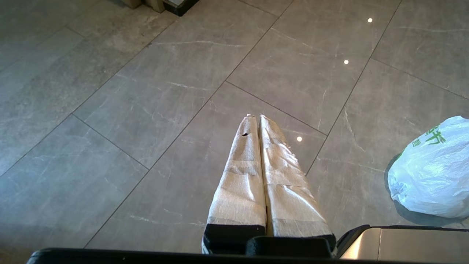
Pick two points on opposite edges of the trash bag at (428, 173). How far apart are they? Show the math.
Real size: about 21.4 cm
Edge pixels: (428, 130), (428, 213)
Size in pixels = 213 - 130 = 83 px
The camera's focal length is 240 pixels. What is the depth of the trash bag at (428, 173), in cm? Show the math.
Depth = focal length * real size / size in pixels = 240 * 21.4 / 83 = 61.9 cm
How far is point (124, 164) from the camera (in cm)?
75.5
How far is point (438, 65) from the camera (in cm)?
91.9
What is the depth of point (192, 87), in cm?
88.8
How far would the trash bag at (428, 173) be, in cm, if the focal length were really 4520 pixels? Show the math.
Depth = focal length * real size / size in pixels = 4520 * 21.4 / 83 = 1165.4 cm
